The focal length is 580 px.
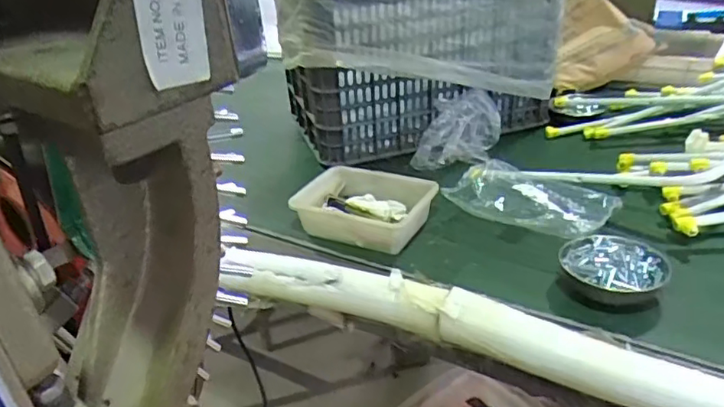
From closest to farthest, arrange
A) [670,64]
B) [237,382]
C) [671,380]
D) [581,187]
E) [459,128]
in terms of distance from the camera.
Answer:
1. [671,380]
2. [581,187]
3. [459,128]
4. [670,64]
5. [237,382]

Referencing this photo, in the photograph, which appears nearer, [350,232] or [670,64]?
[350,232]

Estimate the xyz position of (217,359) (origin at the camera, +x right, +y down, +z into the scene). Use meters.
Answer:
(-0.495, 0.534, 1.983)

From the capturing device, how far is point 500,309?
836 mm

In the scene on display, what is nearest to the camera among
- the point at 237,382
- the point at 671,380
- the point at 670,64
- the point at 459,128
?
the point at 671,380

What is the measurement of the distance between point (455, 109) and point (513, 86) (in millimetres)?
167

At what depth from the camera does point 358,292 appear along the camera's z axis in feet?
3.01

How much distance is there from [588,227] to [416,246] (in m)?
0.29

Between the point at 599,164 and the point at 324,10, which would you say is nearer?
the point at 324,10

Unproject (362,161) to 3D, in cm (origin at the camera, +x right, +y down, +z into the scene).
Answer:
(0.1, -10.1, 137.3)

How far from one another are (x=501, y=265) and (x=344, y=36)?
57.7cm

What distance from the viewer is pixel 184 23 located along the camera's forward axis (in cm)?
19.3

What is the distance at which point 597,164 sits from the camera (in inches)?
52.76

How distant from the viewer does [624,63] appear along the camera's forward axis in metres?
1.58

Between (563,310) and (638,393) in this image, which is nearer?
(638,393)

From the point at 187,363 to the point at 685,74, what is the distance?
5.091ft

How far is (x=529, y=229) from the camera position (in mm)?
1031

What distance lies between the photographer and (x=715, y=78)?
134.6 centimetres

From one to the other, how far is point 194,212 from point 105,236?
4.0cm

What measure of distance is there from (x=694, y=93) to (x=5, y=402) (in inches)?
57.91

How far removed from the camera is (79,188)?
225 millimetres

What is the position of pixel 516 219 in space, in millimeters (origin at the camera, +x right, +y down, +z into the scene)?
(283, 30, 1056)

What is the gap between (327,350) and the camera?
2134mm
